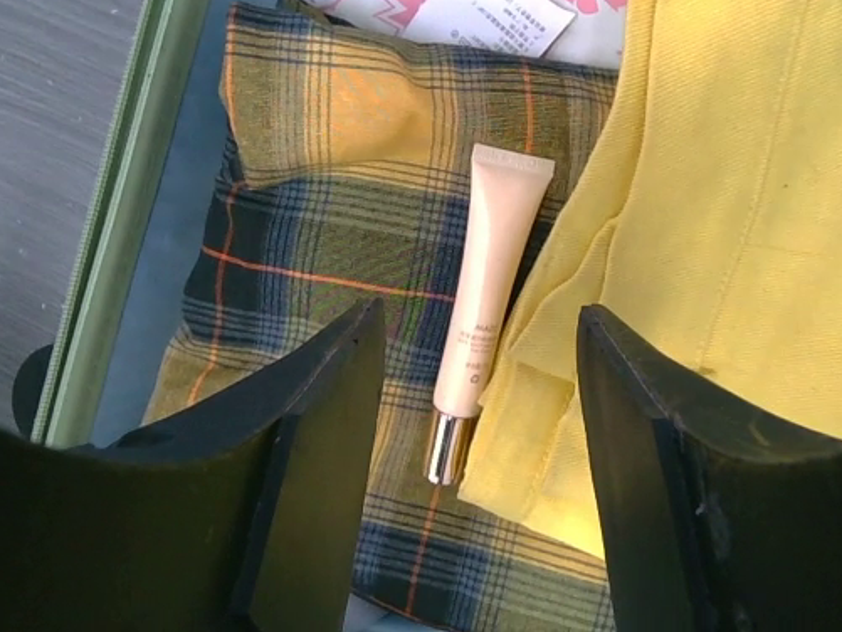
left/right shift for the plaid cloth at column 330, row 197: 5.5 cm to the left
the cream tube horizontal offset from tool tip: 0.3 cm to the right
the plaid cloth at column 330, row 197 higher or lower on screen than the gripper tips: Higher
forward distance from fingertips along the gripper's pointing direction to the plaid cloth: 8.3 cm
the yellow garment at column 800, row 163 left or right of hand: Right
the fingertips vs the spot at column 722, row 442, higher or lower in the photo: Higher
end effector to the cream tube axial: 5.7 cm
